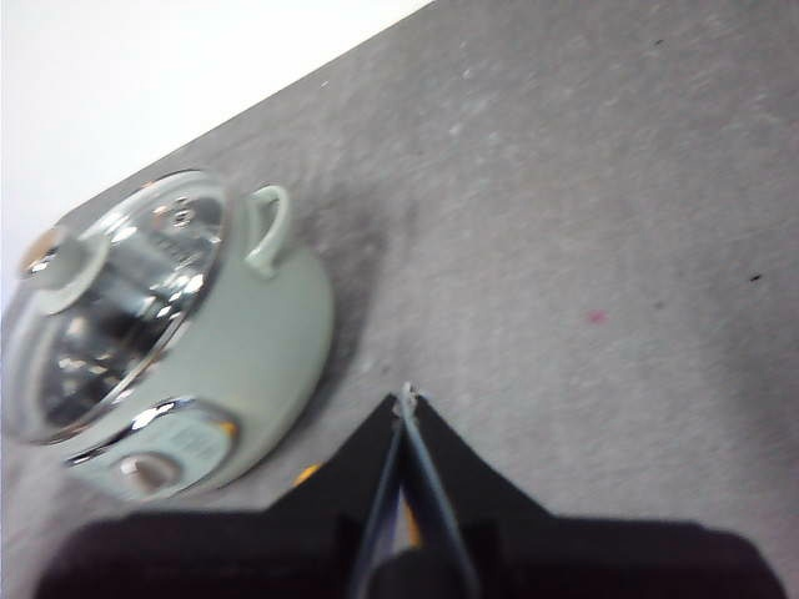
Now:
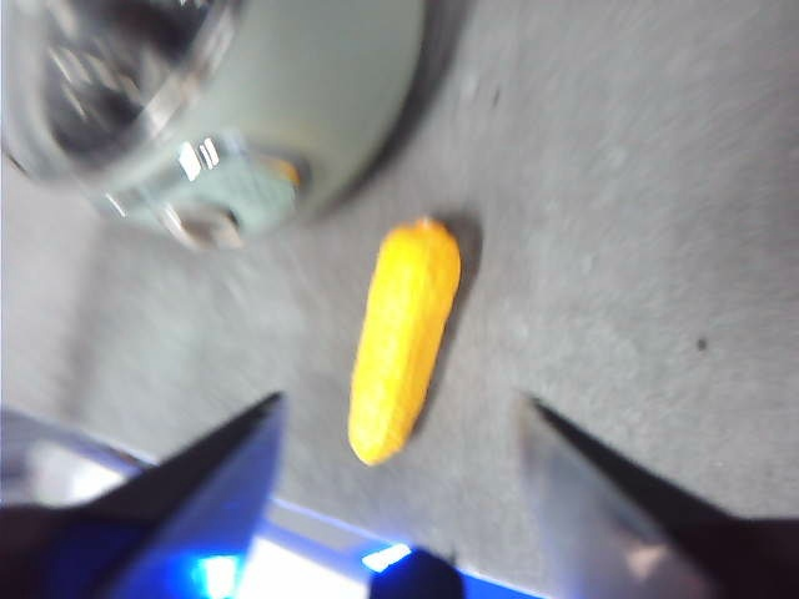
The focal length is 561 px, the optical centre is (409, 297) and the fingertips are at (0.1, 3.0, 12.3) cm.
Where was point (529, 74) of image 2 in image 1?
[407, 353]
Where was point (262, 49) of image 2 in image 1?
[209, 338]
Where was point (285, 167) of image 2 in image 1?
[224, 424]
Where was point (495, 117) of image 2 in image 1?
[385, 384]
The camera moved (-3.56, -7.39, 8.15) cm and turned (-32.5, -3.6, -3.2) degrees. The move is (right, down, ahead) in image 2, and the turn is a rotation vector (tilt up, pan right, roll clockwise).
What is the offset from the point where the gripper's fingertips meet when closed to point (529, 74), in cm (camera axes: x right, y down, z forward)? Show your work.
In image 1: (407, 353)
Lens distortion: small
With the camera's turn undone = (407, 353) rotated by (32.5, 3.6, 3.2) degrees = (451, 14)
Disparity in x = 451 - 529 = -78 px
Pixels from centre = 451 - 409 = 42 px
Depth = (focal length * move right - pixels from centre * move ahead) / disparity = (561 * (-3.56) - 42 * 8.15) / (-78) = (-1997.16 - 342.3) / (-78) = -2339.46 / (-78) = 30.0 cm
Right of the camera = (x - centre x) * depth / focal length = (529 - 409) * 30.0 / 561 = 6.4 cm
Down from the camera = (y - centre y) * depth / focal length = (74 - 297) * 30.0 / 561 = -11.9 cm
Offset = (right, down, depth) - fingertips = (6.4, -11.9, 30.0) - (0.1, 3.0, 12.3) = (6.3, -14.9, 17.7) cm
Between the fingers? no
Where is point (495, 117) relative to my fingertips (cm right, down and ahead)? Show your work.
In image 1: (385, 384)
Lens distortion: small
With the camera's turn undone = (385, 384) rotated by (32.5, 3.6, 3.2) degrees = (425, 50)
Disparity in x = 425 - 495 = -70 px
Pixels from centre = 425 - 409 = 16 px
Depth = (focal length * move right - pixels from centre * move ahead) / disparity = (561 * (-3.56) - 16 * 8.15) / (-70) = (-1997.16 - 130.4) / (-70) = -2127.56 / (-70) = 30.4 cm
Right of the camera = (x - centre x) * depth / focal length = (495 - 409) * 30.4 / 561 = 4.7 cm
Down from the camera = (y - centre y) * depth / focal length = (117 - 297) * 30.4 / 561 = -9.8 cm
Offset = (right, down, depth) - fingertips = (4.7, -9.8, 30.4) - (0.1, 3.0, 12.3) = (4.6, -12.8, 18.1) cm
Between the fingers? no
